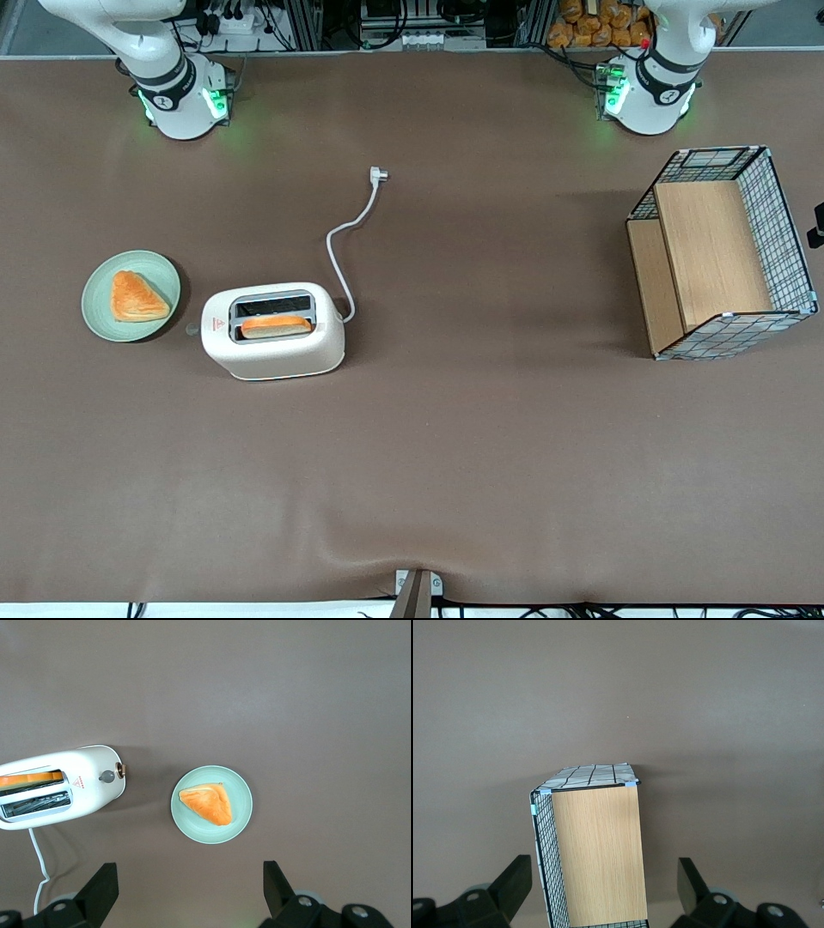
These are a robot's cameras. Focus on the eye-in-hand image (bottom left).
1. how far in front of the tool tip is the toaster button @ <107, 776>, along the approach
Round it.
31 centimeters.
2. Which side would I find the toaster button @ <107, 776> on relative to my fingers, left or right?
Left.
